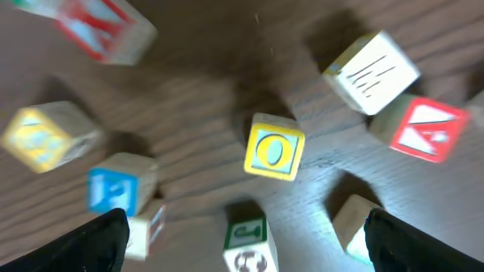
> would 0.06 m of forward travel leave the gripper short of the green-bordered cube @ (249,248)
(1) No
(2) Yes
1
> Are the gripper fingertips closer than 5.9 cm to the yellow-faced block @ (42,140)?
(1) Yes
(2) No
2
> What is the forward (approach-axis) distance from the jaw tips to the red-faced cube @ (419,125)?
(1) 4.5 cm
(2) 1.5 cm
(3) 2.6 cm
1
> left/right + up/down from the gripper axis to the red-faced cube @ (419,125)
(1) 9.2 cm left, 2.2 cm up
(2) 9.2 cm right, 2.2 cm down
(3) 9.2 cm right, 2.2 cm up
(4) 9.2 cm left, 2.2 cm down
3
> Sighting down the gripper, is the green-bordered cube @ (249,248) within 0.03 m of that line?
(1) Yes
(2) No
2
